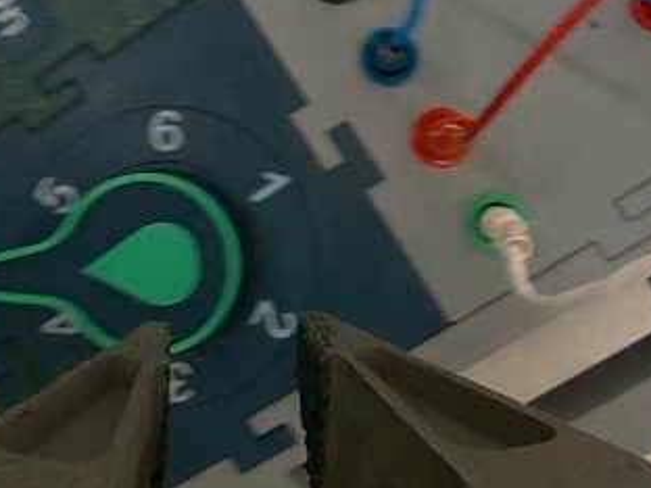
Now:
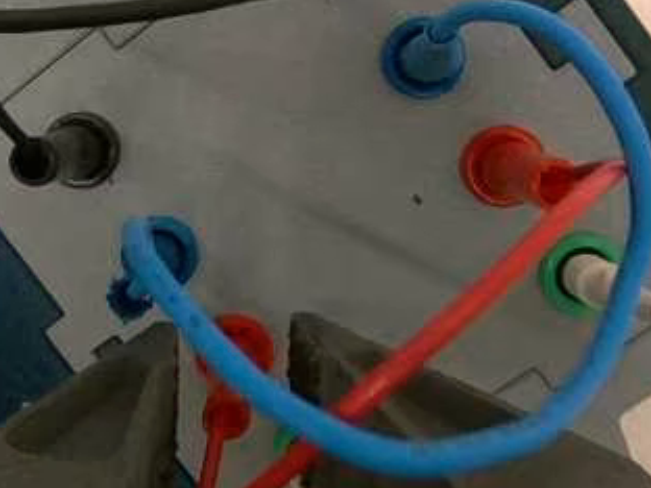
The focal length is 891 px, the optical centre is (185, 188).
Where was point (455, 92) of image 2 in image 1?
out of view
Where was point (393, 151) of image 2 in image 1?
out of view
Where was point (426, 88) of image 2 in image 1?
out of view
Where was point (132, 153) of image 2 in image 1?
out of view
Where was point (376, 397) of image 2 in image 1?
on the gripper
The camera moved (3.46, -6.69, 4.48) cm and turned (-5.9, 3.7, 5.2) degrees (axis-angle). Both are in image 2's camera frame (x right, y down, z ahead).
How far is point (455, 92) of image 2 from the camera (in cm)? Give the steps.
In image 1: out of view, so can't triangulate
Depth: about 15.3 cm
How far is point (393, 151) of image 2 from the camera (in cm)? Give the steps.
In image 1: out of view, so can't triangulate
Depth: about 15.5 cm
